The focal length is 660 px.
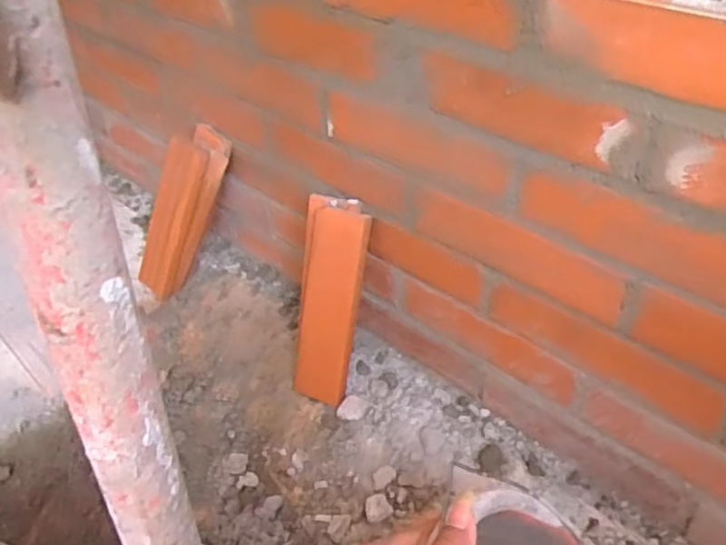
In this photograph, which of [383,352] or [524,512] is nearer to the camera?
[524,512]

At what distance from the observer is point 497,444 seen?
73.8 cm

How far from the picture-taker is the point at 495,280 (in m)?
0.653

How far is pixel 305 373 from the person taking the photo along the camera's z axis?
80.1cm

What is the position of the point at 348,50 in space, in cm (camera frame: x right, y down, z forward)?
(-1.5, -21.7, 64.6)

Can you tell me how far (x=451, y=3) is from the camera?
526mm

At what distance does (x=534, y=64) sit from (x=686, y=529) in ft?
1.542

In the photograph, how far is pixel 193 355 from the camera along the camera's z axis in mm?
875

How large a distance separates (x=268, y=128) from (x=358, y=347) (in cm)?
30.1

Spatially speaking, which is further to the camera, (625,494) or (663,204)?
(625,494)

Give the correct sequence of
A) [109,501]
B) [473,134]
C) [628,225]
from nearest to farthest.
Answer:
[109,501]
[628,225]
[473,134]

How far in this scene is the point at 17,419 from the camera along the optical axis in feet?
2.561

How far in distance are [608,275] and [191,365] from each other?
540mm

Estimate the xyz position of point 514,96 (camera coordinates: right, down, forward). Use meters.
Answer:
(0.121, -0.140, 0.527)

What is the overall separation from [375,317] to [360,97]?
0.300 metres

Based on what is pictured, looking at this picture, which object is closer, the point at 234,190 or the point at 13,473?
the point at 13,473

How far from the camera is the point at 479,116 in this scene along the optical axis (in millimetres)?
561

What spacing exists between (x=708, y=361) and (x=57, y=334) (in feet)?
1.558

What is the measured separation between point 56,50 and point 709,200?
16.31 inches

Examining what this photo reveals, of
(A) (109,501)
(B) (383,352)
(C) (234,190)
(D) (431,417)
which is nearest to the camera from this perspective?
(A) (109,501)

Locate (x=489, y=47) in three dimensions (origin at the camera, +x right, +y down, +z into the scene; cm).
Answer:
(10.0, -17.8, 52.2)

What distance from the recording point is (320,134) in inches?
28.89

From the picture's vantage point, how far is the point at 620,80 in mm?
457
